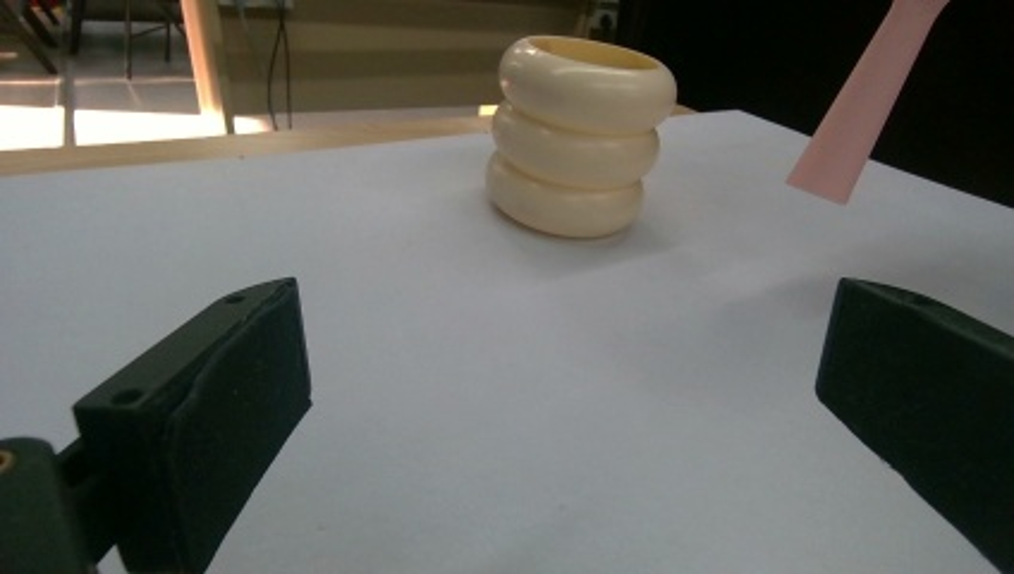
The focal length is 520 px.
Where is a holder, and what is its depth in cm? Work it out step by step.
Pixel: (582, 137)
Opposite edges: (494, 128), (658, 147)
Span in the image = √((658 − 494)² + (147 − 128)²) = 165 px
Physical span ≈ 9.5 cm
Distance from the camera = focal length × physical span / span in the image = 520 × 9.5 / 165 = 29.9 cm
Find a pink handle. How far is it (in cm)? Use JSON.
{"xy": [866, 101], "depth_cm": 23.9}
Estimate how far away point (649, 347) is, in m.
0.239
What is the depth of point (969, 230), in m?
0.415
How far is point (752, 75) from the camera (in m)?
0.795
